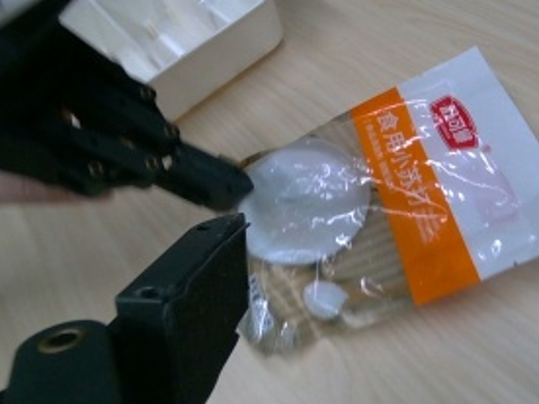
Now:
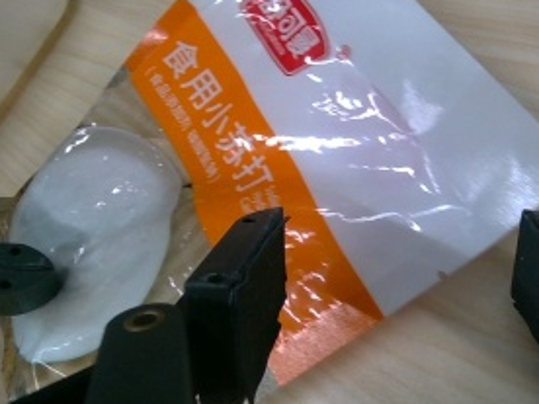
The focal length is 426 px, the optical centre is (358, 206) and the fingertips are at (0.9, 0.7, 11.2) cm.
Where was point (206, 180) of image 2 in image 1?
[387, 190]
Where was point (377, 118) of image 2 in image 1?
[498, 188]
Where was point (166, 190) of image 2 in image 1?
[361, 188]
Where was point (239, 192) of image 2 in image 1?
[409, 205]
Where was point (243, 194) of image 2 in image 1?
[412, 206]
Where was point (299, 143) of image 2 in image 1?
[451, 189]
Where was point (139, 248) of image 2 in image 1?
[342, 214]
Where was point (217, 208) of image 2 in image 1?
[396, 208]
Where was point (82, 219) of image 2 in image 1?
[303, 187]
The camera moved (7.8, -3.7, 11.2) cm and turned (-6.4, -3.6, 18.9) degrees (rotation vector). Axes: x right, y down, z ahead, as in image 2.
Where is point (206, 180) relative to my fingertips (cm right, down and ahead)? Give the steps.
Match in image 1: (387, 190)
Lens distortion: small
With the camera's turn undone = (387, 190) rotated by (6.4, 3.6, -18.9) degrees = (399, 129)
Shift in x = 399 - 206 = 193 px
Pixels from centre = 399 - 358 = 41 px
Depth = (focal length * move right - pixels from centre * move ahead) / shift = (426 * 7.8 - 41 * 11.2) / 193 = (3322.8 - 459.2) / 193 = 2863.6 / 193 = 14.8 cm
Right of the camera = (x - centre x) * depth / focal length = (206 - 358) * 14.8 / 426 = -5.3 cm
Down from the camera = (y - centre y) * depth / focal length = (180 - 206) * 14.8 / 426 = -0.9 cm
From the fingertips = (right, down, depth) - fingertips = (-5.3, -0.9, 14.8) - (0.9, 0.7, 11.2) = (-6.2, -1.6, 3.6) cm
If I closed now, would that point be between the fingertips? no
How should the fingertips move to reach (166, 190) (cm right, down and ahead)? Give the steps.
Match in image 1: (361, 188)
Lens distortion: small
With the camera's turn undone = (361, 188) rotated by (6.4, 3.6, -18.9) degrees = (374, 136)
Shift in x = 374 - 166 = 208 px
Pixels from centre = 374 - 358 = 16 px
Depth = (focal length * move right - pixels from centre * move ahead) / shift = (426 * 7.8 - 16 * 11.2) / 208 = (3322.8 - 179.2) / 208 = 3143.6 / 208 = 15.1 cm
Right of the camera = (x - centre x) * depth / focal length = (166 - 358) * 15.1 / 426 = -6.8 cm
Down from the camera = (y - centre y) * depth / focal length = (190 - 206) * 15.1 / 426 = -0.6 cm
From the fingertips = (right, down, depth) - fingertips = (-6.8, -0.6, 15.1) - (0.9, 0.7, 11.2) = (-7.7, -1.3, 3.9) cm
If I closed now, would that point be between the fingertips? no
